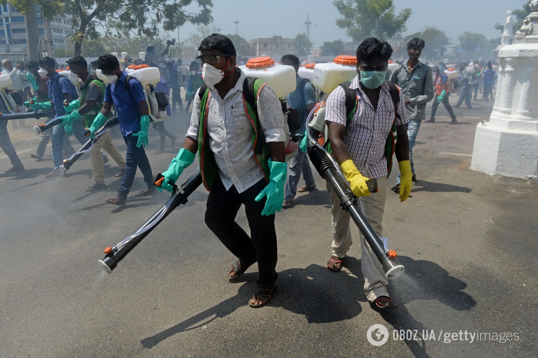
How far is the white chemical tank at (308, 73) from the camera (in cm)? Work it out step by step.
Edge pixels: (316, 63), (312, 82)
True span ≈ 26.4 cm
Apparent span = sqrt((316 - 312)^2 + (82 - 63)^2) = 19 px
Focal length ≈ 380 px
Depth = focal length * true span / apparent span = 380 * 26.4 / 19 = 528.0 cm
